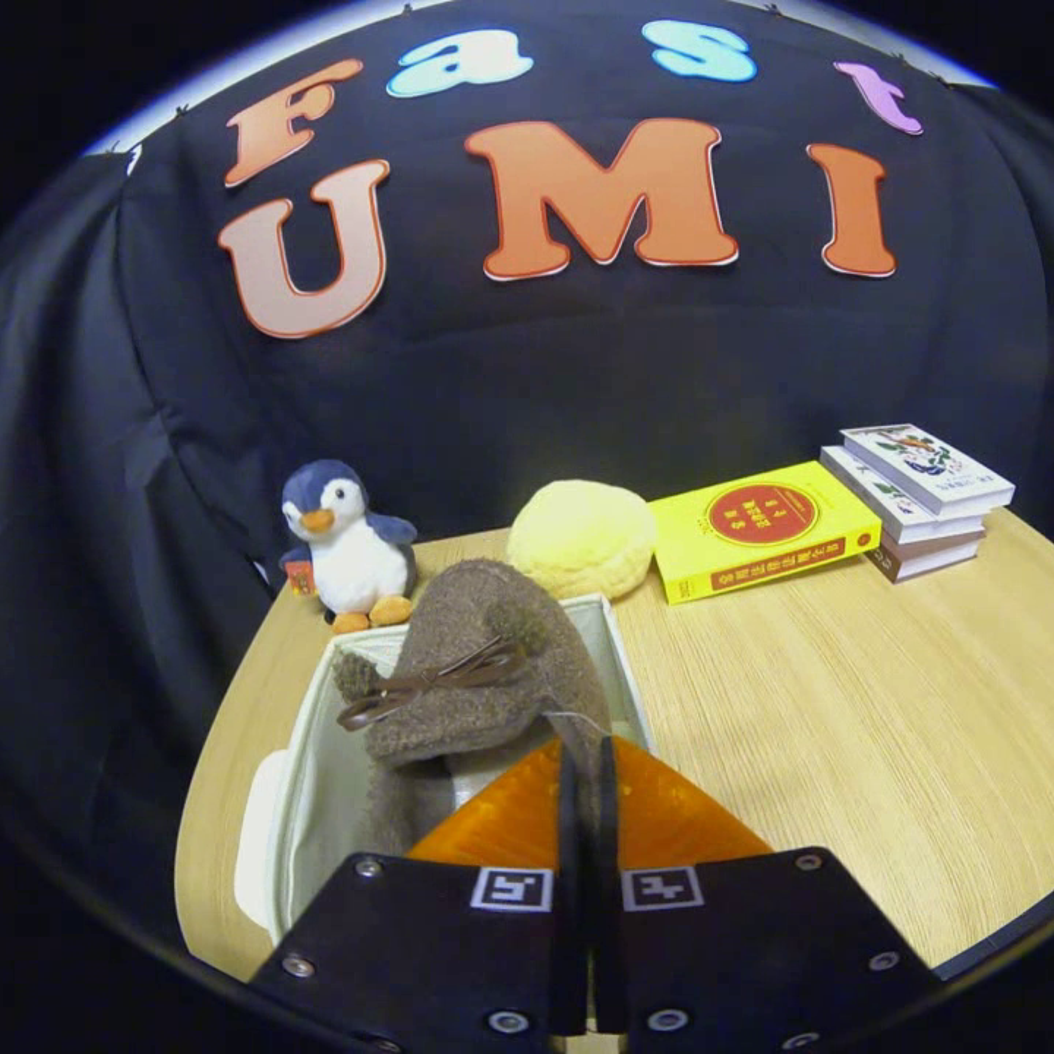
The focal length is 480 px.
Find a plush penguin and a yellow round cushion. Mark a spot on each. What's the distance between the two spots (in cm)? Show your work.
Plush penguin: pixel (346, 545), depth ≈ 46.8 cm
Yellow round cushion: pixel (581, 537), depth ≈ 46.7 cm
Gap in the image plane ≈ 25.3 cm
Depth gap = 46.8 - 46.7 = 0.1 cm
Straight-line distance = sqrt(gap in the image plane^2 + depth gap^2) = sqrt(25.3^2 + 0.1^2) = 25.3 cm
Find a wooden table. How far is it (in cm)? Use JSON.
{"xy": [884, 718], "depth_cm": 33.3}
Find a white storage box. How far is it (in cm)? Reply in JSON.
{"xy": [306, 761], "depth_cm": 20.1}
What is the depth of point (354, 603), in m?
0.479
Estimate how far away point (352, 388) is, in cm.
63.1
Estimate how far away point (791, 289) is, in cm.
58.7
